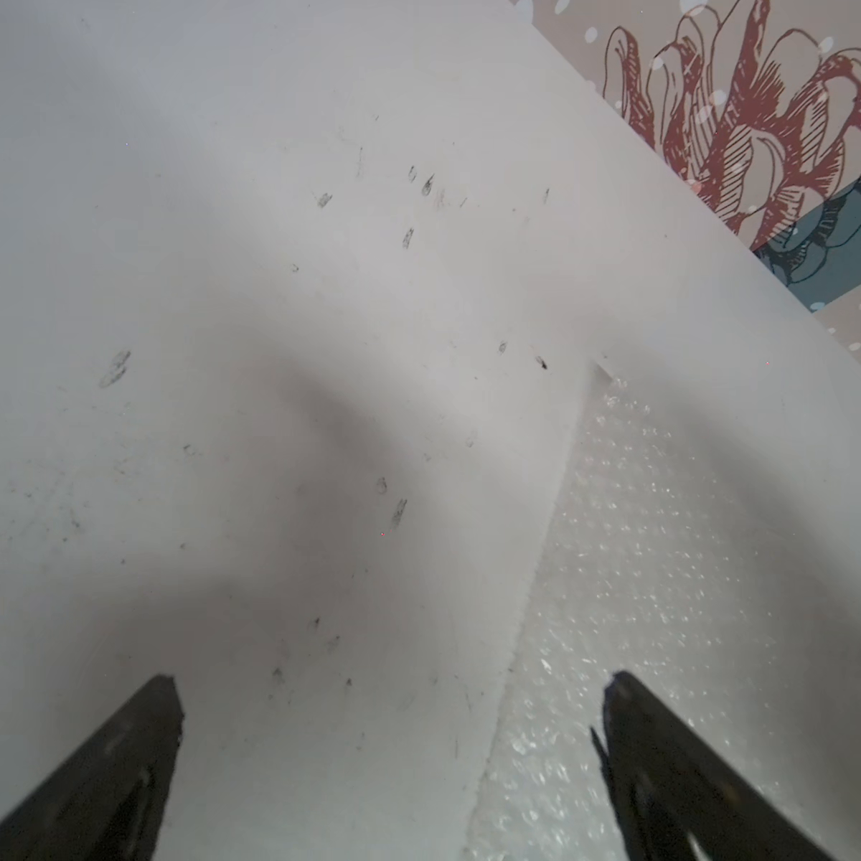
Tool tip moves 23 cm along its heading. Still short of the bubble wrap at [634, 596] afterwards? Reply YES or NO.
NO.
For alignment with the bubble wrap at [634, 596], is a rightward move of the end effector required? Reply YES or NO.
YES.
